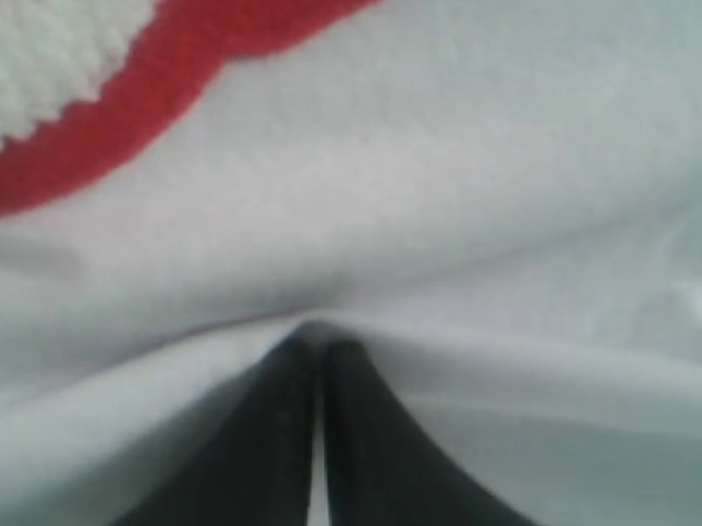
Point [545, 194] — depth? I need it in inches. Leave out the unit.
5

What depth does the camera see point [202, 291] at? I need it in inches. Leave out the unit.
4

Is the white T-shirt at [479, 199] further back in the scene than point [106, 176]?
yep

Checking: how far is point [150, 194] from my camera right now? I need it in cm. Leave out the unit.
10

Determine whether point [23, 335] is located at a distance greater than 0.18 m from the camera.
nope

